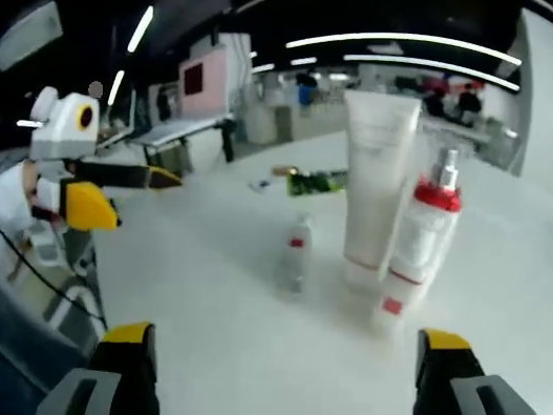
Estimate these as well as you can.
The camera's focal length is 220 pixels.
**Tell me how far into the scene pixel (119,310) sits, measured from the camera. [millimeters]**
200 millimeters

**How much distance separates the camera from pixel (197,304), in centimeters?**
21.2 centimeters

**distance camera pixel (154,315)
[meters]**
0.197 meters

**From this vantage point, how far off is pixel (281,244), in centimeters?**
29.1 centimeters

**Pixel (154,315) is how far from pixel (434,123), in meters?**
2.569 meters

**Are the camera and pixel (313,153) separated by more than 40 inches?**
no

